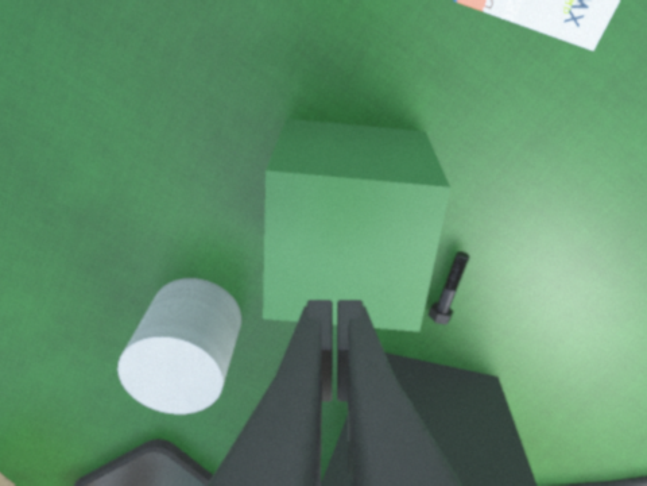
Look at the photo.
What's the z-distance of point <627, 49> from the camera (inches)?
Roughly 6.6 in
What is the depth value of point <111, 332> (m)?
Roughly 0.241 m
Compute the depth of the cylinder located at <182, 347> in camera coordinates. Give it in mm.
Roughly 192 mm
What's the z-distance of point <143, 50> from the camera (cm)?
Roughly 17.7 cm
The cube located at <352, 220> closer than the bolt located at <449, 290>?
Yes
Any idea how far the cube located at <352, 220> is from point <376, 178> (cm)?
Roughly 1.4 cm
